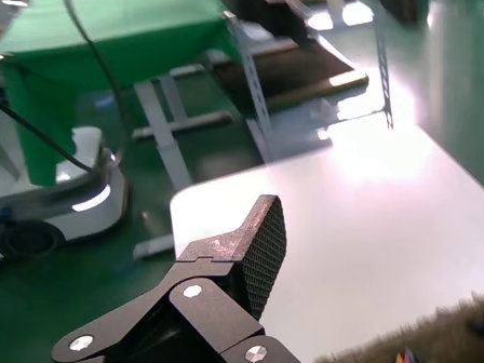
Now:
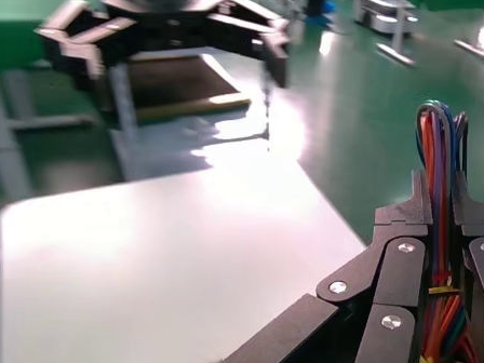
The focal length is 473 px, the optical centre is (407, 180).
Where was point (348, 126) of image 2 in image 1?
[463, 95]
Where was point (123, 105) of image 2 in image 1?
[256, 95]
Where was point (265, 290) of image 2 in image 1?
[407, 258]
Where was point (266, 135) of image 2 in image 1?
[387, 109]
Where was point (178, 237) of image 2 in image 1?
[320, 211]
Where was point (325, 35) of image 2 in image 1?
[431, 4]
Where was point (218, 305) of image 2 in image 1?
[364, 274]
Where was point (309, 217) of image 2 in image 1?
[442, 184]
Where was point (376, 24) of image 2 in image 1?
out of view
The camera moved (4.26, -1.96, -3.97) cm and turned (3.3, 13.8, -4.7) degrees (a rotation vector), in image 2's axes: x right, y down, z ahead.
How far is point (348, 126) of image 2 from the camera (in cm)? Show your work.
Match in image 1: (463, 95)
Lens distortion: small
With the camera's turn undone = (463, 95) rotated by (-3.3, -13.8, 4.7) degrees = (354, 123)
Disparity in x = 354 - 348 = 6 px, too small to triangulate
Depth by eye: about 295.0 cm
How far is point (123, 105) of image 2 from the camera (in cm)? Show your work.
Match in image 1: (256, 95)
Lens distortion: small
With the camera's turn undone = (256, 95) rotated by (-3.3, -13.8, 4.7) degrees = (127, 97)
Disparity in y = 97 - 105 = -8 px, too small to triangulate
Depth by eye: about 152.4 cm
